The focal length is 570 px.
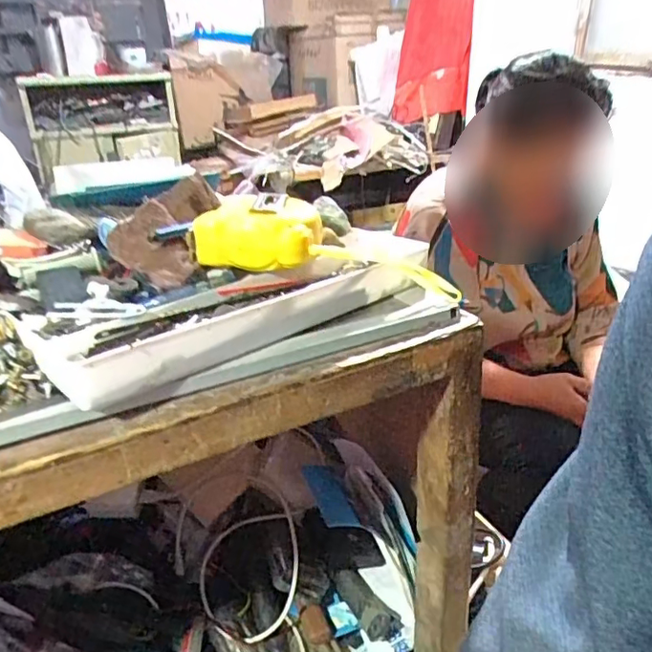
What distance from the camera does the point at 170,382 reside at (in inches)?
12.38

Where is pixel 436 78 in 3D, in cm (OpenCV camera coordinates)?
(43.0, -96.2, 221.8)

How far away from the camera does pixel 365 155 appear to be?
2.113 metres

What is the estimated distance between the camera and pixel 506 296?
41.11 inches

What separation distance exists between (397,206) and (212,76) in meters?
1.072

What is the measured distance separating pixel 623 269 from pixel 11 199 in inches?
66.01

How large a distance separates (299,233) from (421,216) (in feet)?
2.225

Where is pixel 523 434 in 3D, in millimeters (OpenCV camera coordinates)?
(334, 184, 965)

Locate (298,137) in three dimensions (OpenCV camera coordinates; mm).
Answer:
(-112, -775, 2340)

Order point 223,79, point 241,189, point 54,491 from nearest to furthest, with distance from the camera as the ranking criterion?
point 54,491 → point 241,189 → point 223,79

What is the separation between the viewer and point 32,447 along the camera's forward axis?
0.947ft

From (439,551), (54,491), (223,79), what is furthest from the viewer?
(223,79)

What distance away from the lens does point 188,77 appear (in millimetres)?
2593

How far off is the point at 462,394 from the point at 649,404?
0.218m

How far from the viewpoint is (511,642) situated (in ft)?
0.818

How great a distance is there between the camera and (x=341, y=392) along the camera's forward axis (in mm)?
349

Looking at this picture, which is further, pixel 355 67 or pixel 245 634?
pixel 355 67

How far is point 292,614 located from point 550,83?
33.96 inches

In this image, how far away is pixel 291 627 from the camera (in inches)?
22.51

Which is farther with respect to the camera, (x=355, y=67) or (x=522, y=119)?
(x=355, y=67)

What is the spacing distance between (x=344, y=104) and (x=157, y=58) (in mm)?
882

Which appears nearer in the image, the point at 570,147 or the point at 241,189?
the point at 570,147

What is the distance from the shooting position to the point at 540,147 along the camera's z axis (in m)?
1.069
